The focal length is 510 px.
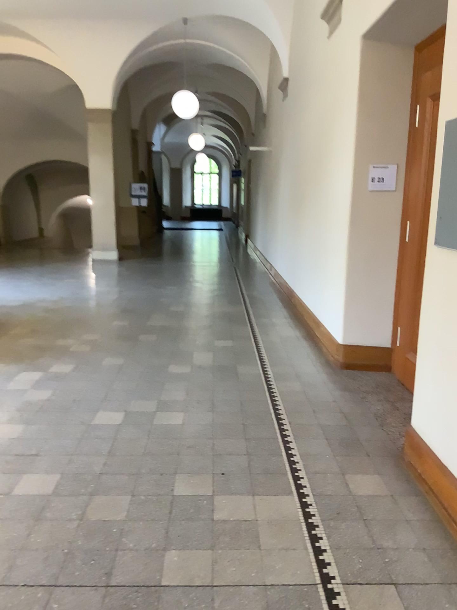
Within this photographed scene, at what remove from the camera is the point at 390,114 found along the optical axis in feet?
13.3

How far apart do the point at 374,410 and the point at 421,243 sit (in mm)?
1279

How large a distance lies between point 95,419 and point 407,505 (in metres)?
1.94

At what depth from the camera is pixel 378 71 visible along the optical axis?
400 centimetres

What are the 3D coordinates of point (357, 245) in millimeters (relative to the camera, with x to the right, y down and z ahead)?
(1095, -446, 4277)

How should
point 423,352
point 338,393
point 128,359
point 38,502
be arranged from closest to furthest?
1. point 38,502
2. point 423,352
3. point 338,393
4. point 128,359

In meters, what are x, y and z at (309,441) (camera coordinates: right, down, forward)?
(0.50, 0.86, 3.07)

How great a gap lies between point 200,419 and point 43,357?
185cm

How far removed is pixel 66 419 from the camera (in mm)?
3289

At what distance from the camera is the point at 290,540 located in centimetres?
216

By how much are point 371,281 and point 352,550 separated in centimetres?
261

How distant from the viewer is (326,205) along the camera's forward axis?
4.73m

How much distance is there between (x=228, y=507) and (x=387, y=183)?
2919 mm

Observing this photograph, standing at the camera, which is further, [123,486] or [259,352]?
[259,352]

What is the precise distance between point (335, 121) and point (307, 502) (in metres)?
3.34

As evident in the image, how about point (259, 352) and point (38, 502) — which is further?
point (259, 352)

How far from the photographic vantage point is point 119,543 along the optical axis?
213 cm

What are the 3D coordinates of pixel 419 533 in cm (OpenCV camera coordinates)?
(84, 103, 222)

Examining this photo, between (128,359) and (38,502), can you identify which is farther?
(128,359)

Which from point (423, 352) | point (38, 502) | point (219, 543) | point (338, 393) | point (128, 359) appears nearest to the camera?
point (219, 543)

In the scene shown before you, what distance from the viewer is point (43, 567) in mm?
2002

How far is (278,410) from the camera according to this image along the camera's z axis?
11.5 ft

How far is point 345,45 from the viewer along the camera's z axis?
4188mm
